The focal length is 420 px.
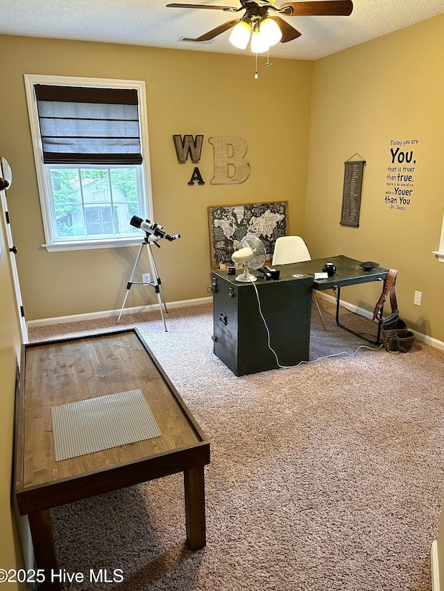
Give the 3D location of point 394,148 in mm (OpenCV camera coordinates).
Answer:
(1551, -1327, 3762)

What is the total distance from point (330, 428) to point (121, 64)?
362cm

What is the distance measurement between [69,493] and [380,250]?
140 inches

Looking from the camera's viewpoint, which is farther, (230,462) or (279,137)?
(279,137)

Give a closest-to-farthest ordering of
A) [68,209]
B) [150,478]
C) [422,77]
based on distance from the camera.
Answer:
[150,478], [422,77], [68,209]

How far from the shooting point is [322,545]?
1738mm

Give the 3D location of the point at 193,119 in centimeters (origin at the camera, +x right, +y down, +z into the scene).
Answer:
(-29, -180, 426)

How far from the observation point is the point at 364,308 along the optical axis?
4368mm

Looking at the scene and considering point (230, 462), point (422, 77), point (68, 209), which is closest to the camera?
point (230, 462)

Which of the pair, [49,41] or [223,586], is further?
[49,41]

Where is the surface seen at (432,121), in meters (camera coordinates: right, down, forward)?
(1.70, -1.41, 3.38)

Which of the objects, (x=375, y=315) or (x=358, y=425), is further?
(x=375, y=315)

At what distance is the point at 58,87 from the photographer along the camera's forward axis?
3715 mm

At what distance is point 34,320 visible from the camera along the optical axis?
411cm

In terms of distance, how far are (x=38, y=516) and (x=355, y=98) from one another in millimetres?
4267

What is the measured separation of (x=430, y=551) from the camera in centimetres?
170

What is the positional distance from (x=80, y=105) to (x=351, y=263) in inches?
112

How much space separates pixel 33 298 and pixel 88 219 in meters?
0.94

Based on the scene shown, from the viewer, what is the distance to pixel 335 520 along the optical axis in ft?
6.12

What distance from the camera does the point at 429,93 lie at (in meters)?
3.37

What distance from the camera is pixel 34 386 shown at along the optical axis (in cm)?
196

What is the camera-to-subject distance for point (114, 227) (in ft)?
14.1

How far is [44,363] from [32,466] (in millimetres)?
871
